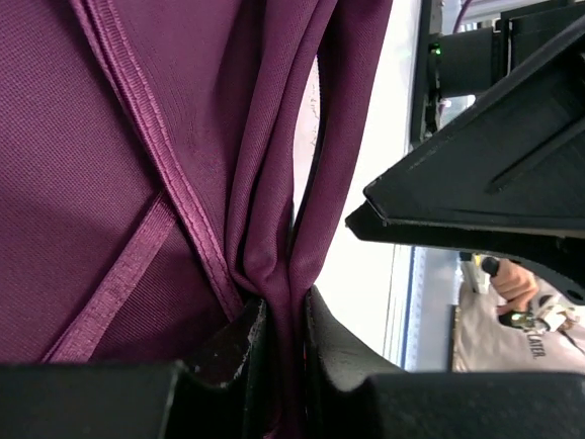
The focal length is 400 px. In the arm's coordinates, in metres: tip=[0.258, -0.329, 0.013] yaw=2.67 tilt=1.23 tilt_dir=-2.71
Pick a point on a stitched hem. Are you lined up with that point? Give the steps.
Stitched hem: at (146, 101)
Going straight down, the gripper lands at: (264, 292)
Gap right in the image ≈ -0.062 m
Gap up in the image ≈ 0.055 m
Image right, in the arm's axes = (cos(yaw), sin(yaw)) = (cos(2.67), sin(2.67)) = (-0.891, 0.454)
Image up, in the arm's axes = (-sin(yaw), cos(yaw)) = (-0.454, -0.891)
Move = gap right · image right + gap up · image up = -0.062 · (-0.891, 0.454) + 0.055 · (-0.454, -0.891) = (0.030, -0.077) m
New position = tip + move = (0.258, -0.329) + (0.030, -0.077) = (0.288, -0.406) m
Length of the move = √(0.030² + (-0.077)²) = 0.083 m
Lined up (within 0.02 m)? 0.083 ≥ 0.02, so no
